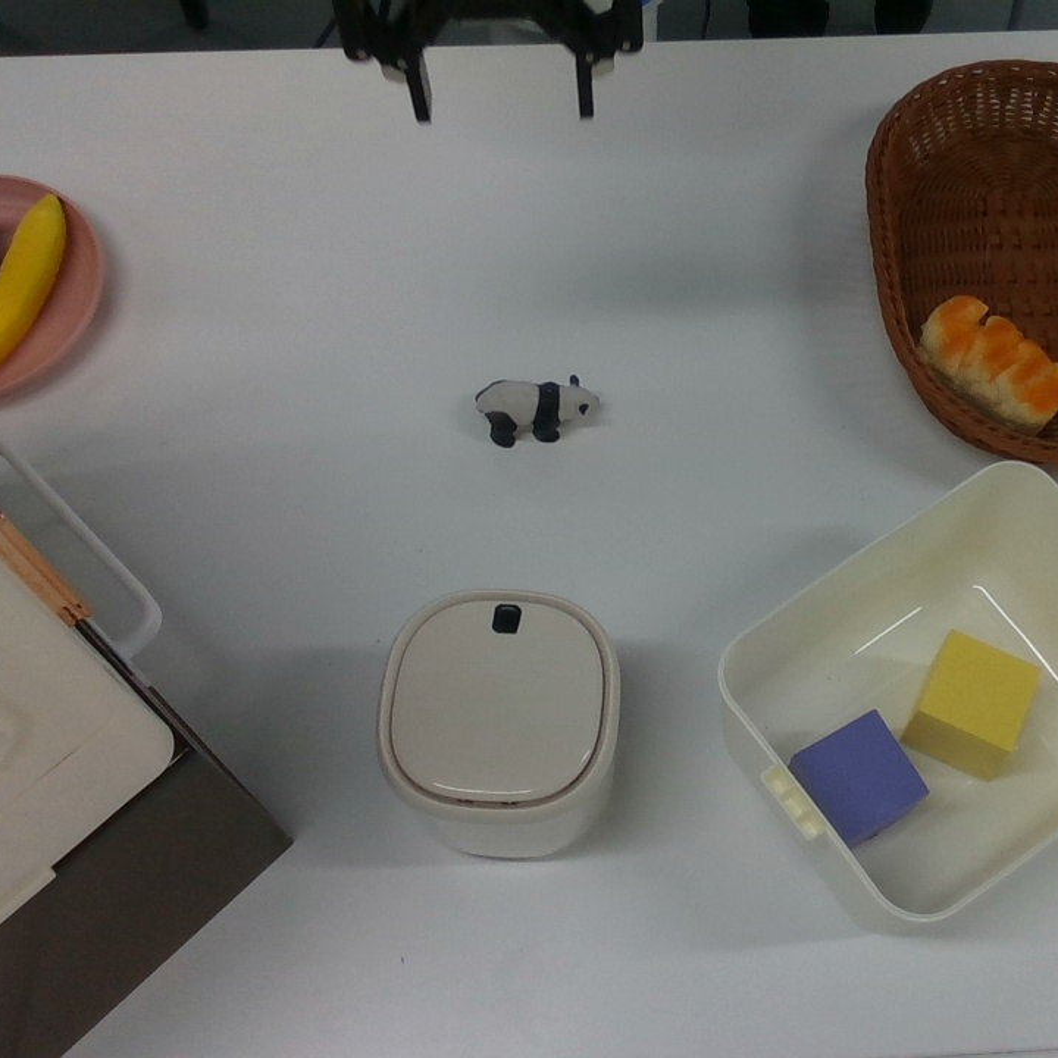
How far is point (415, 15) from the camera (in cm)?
61.0
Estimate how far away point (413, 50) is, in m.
0.629
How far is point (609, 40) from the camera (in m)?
0.635
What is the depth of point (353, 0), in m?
0.601
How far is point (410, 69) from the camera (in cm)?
64.1
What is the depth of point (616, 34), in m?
0.625
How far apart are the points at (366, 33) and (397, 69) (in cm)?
2.9
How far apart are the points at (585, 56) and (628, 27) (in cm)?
2.7
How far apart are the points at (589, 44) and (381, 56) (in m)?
0.102
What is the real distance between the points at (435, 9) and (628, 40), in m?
0.092
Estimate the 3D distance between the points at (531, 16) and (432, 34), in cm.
4.8
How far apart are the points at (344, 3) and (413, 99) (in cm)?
6.5
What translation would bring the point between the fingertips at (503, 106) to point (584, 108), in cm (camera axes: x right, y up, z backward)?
4.3, -0.4, 1.1
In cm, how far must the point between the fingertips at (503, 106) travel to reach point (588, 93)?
4.7
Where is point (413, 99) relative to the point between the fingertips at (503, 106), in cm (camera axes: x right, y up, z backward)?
-4.2, -0.3, 2.2
